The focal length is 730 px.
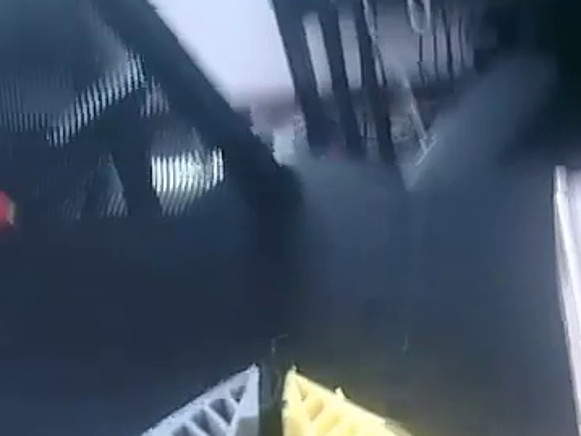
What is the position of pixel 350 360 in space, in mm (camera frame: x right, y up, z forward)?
(34, -80, 410)

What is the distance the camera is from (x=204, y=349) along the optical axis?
1.493 ft

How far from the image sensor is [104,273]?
568mm

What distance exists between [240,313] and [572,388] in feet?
0.696

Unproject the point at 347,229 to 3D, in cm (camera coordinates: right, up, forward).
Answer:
(4.1, -0.8, 52.9)

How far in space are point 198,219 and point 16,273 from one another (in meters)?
0.151

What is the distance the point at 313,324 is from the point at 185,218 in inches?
7.96

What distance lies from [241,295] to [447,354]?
156mm

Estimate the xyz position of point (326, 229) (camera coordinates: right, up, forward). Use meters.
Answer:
(0.026, -0.008, 0.536)

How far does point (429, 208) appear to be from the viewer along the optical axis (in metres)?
0.523

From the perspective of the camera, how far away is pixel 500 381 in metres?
0.368

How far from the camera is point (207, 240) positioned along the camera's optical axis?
568 millimetres

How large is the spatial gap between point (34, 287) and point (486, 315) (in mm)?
348

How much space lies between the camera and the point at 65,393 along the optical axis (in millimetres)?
456

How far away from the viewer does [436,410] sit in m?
0.363

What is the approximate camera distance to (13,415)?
17.81 inches

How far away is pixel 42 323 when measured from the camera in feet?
1.740
